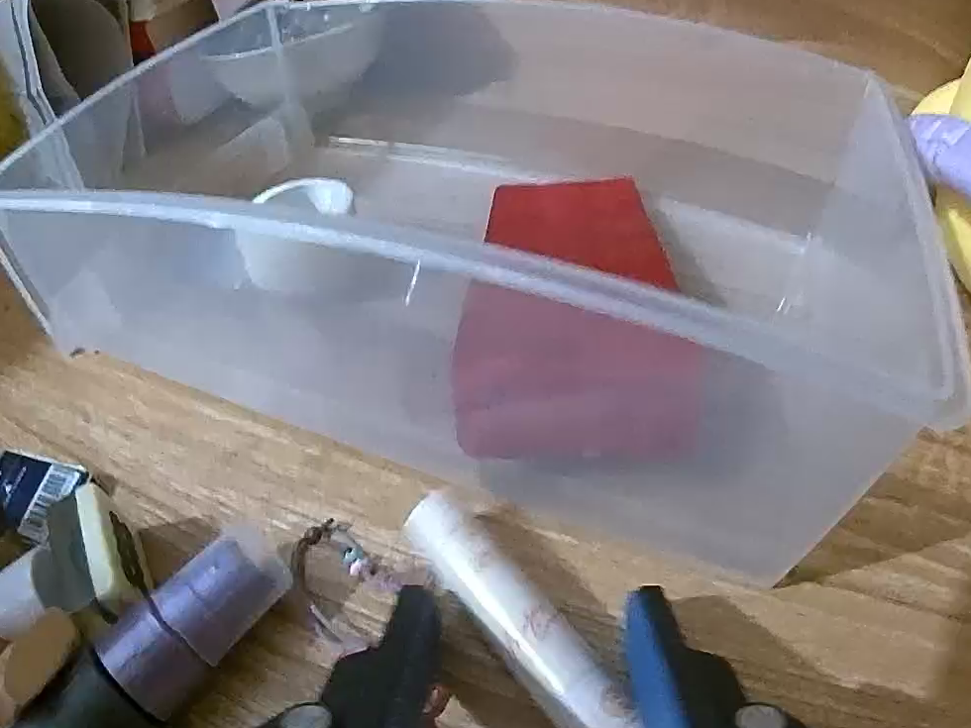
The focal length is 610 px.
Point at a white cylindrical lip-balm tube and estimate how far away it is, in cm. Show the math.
Pixel: (556, 666)
Opposite edges: (515, 676), (572, 630)
Span in the image = √((572 - 515)² + (676 - 630)²) = 73 px
Actual span ≈ 1.4 cm
Distance from the camera = focal length × actual span / span in the image = 610 × 1.4 / 73 = 11.7 cm
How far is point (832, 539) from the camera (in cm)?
13.9
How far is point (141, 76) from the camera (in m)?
0.161
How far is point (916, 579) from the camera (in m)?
0.132
